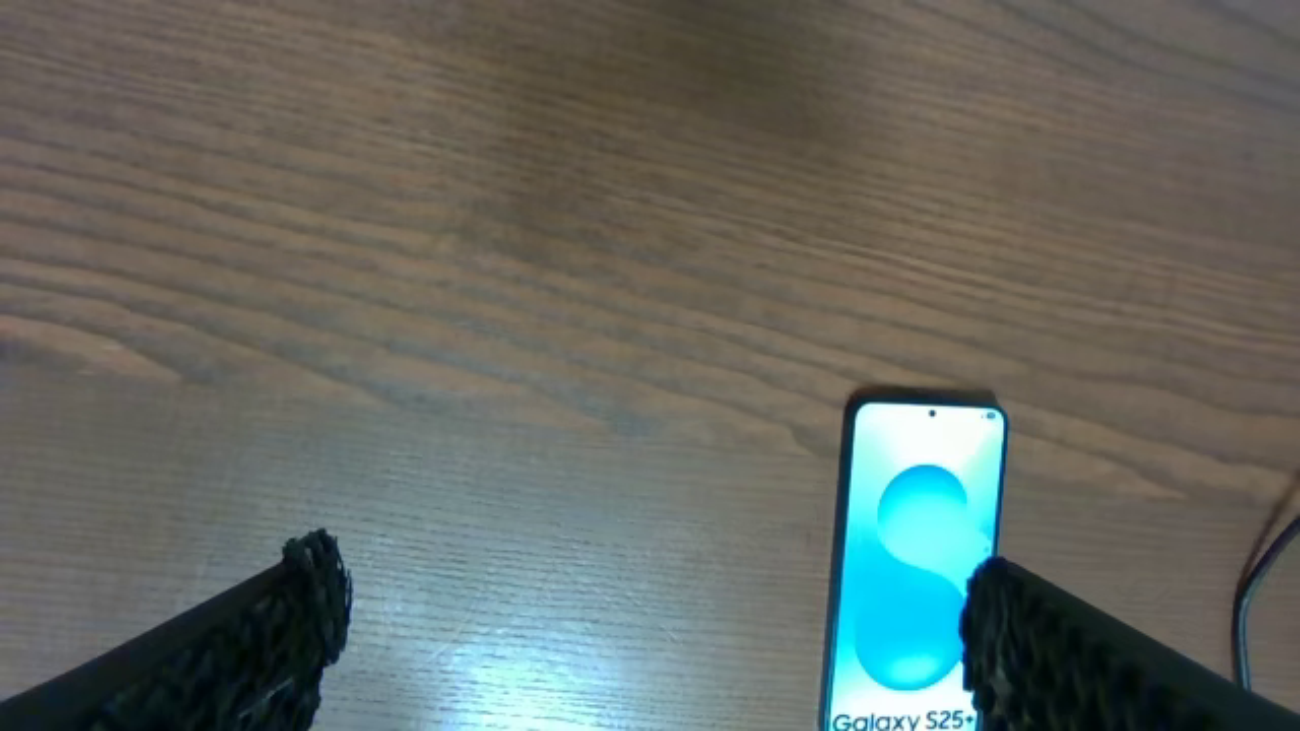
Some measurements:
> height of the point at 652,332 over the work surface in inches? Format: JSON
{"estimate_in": 0.0}
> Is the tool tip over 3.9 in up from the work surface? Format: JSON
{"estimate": true}
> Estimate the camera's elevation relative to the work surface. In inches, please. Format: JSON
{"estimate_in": 10.6}
